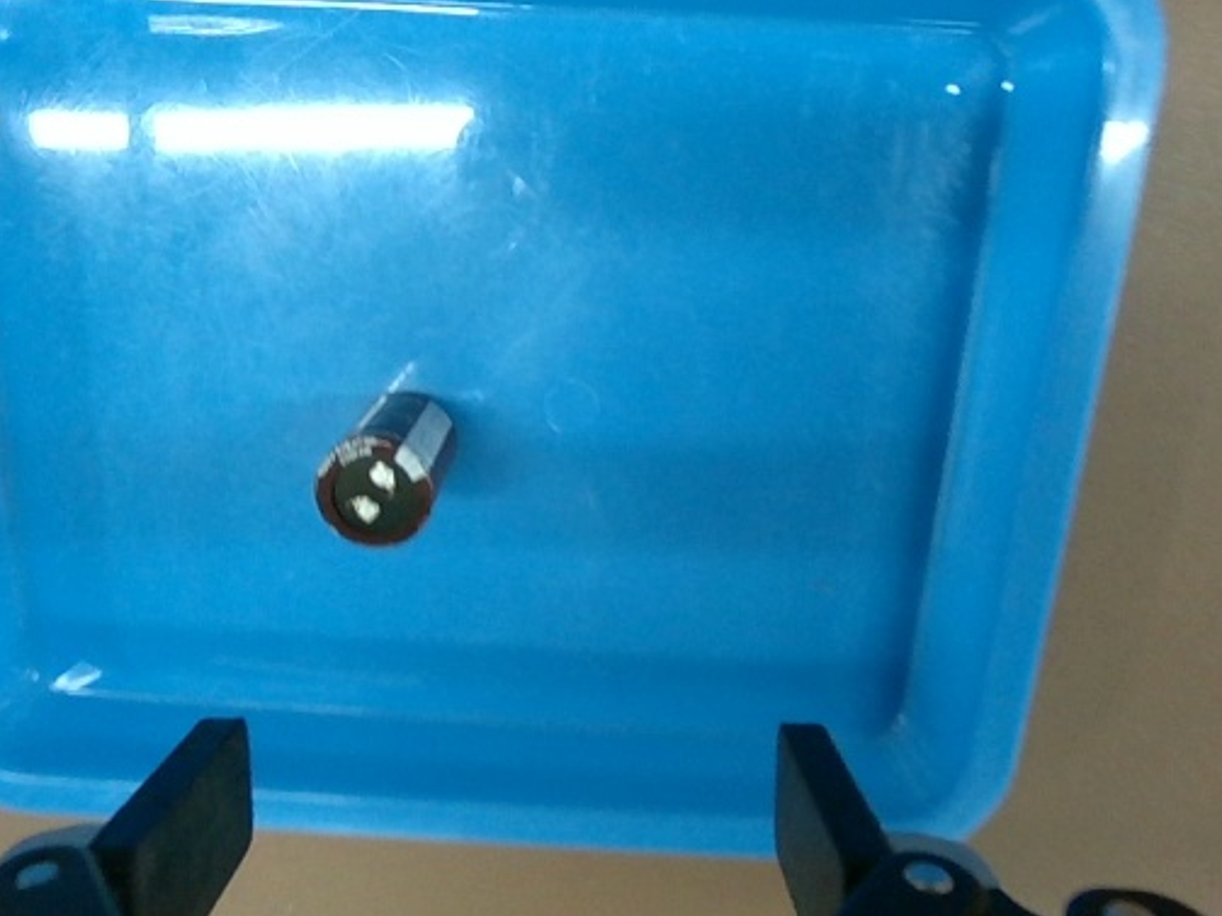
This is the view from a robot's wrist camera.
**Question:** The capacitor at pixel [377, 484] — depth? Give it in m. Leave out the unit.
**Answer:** 0.238

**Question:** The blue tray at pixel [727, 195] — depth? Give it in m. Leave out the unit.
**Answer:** 0.263

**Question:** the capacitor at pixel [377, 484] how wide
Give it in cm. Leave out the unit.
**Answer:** 2.7

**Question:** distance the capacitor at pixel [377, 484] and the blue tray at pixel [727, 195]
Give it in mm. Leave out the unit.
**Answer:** 124

